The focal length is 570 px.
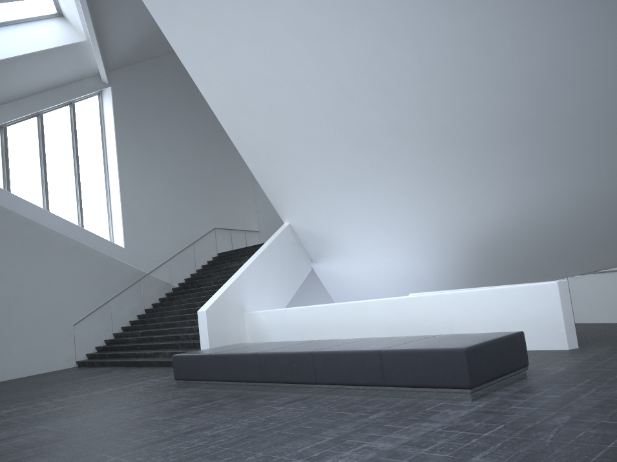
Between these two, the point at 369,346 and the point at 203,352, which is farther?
the point at 203,352

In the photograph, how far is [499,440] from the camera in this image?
4552 mm

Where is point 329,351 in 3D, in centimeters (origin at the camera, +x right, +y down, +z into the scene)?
(28, 158, 748)

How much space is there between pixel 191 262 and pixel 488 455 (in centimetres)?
1969

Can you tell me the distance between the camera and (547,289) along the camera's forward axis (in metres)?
9.23

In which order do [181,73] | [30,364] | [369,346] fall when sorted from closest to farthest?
[369,346] → [30,364] → [181,73]

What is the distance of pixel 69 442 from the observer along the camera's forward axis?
645 centimetres

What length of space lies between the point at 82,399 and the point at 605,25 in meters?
10.0

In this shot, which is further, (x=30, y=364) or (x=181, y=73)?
(x=181, y=73)

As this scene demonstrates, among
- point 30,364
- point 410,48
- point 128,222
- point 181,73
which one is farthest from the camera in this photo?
point 181,73

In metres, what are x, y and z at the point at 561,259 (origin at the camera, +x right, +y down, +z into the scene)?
(5.62, 0.64, 12.70)

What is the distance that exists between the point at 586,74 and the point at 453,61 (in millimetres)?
2117

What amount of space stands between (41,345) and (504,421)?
1499cm

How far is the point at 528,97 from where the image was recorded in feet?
31.4

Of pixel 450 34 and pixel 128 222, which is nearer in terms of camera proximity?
pixel 450 34

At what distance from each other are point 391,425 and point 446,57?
6.63 metres

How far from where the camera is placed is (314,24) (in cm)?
1069

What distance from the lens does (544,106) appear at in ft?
31.3

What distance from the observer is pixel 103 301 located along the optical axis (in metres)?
18.8

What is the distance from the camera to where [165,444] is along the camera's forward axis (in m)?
5.77

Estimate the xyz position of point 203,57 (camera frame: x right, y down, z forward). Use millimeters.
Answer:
(-2459, -4051, 13415)

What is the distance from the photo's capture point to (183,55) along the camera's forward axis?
13.8m

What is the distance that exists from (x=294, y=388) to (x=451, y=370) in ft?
8.40
